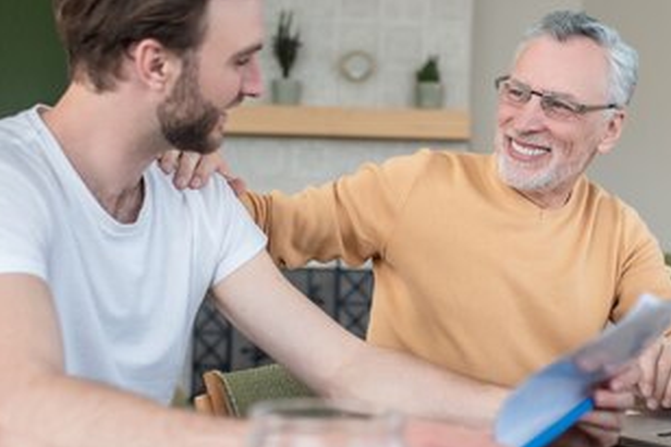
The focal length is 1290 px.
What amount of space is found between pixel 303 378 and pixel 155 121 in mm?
396

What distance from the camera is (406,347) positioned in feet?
7.44

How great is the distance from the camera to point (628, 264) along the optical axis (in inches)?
90.2

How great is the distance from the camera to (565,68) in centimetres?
231

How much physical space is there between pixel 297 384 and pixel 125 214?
370 millimetres

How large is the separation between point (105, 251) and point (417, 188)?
2.46ft

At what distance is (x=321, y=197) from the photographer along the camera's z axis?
7.39 ft

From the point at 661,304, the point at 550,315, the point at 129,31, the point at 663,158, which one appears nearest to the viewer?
the point at 661,304

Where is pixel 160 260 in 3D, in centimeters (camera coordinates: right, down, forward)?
(-23, 5, 174)

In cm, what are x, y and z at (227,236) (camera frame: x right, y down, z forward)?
(-15, 2, 181)

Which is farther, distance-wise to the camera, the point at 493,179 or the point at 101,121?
the point at 493,179

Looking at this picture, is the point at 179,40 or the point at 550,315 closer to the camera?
the point at 179,40

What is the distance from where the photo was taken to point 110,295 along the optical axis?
1.69m

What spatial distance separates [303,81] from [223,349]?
1.29m

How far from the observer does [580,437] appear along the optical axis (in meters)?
1.48

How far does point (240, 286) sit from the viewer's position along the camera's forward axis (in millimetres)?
1810

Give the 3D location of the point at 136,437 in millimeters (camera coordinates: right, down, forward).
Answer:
(-176, 190, 1160)

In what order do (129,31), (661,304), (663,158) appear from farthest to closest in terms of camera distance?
(663,158), (129,31), (661,304)

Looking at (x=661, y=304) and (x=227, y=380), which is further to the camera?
(x=227, y=380)

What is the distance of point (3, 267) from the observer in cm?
135

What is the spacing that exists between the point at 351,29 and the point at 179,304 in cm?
438

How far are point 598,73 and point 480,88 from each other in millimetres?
4085

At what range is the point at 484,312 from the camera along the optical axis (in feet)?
7.26
